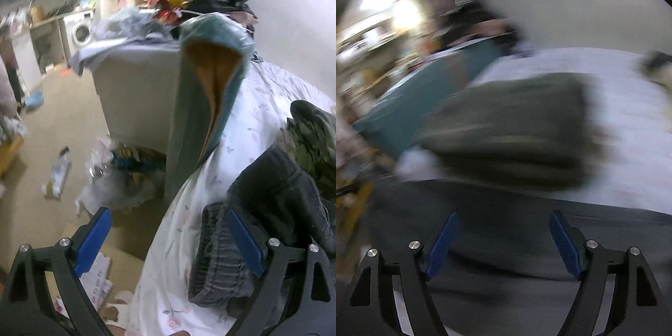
Calculate the distance from the pants at pixel (x=509, y=233) to pixel (x=450, y=50).
(A) 6.8 in
(B) 27.4 in
(C) 13.6 in
(B)
Need to know the nearer one: pixel (x=438, y=289) or pixel (x=628, y=137).
(A) pixel (x=628, y=137)
(B) pixel (x=438, y=289)
(B)
The pants at pixel (x=509, y=233) is how far from the camera?
(A) 9.3 in
(B) 4.5 in
(A)
Verify: pixel (x=477, y=81) has smaller depth from the camera than pixel (x=570, y=100).
(A) Yes
(B) No
(B)
Give me the depth of pixel (x=404, y=126).
(A) 16.0 in
(B) 9.8 in
(A)
